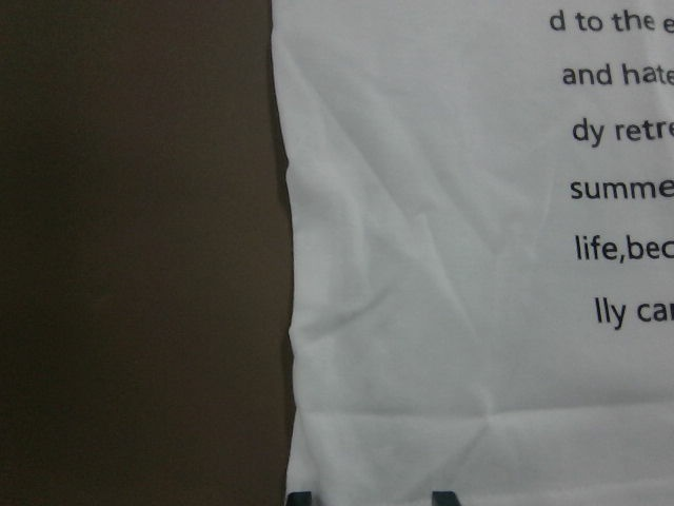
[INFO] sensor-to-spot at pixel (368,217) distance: 0.172 m
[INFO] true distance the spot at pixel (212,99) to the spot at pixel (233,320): 0.079 m
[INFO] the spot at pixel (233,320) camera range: 0.165 m
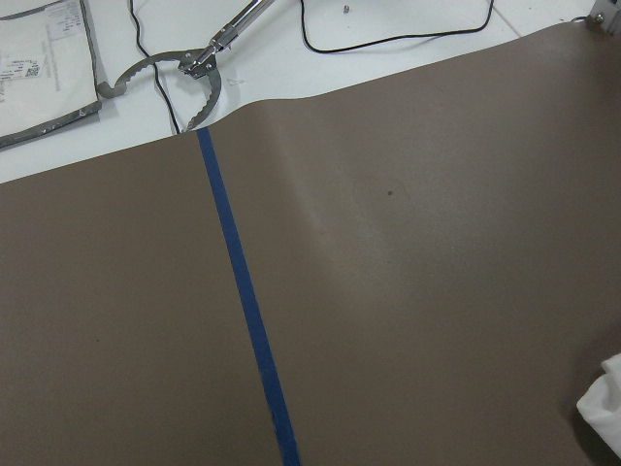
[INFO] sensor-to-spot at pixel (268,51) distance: 0.584 m
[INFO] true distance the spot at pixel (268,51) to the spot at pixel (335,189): 0.327 m
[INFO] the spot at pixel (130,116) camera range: 0.537 m
